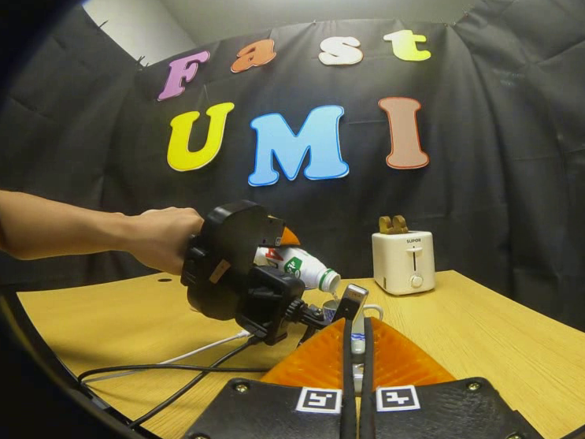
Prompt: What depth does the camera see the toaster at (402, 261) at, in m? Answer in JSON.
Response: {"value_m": 0.511}

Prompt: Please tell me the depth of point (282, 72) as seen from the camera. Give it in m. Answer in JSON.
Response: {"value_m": 0.928}

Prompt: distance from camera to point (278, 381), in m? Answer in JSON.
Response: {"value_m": 0.080}

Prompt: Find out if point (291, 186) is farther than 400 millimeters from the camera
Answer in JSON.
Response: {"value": true}

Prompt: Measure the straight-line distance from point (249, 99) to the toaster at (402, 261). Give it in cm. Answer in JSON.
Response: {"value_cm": 91.0}

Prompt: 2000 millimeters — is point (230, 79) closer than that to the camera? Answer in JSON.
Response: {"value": true}

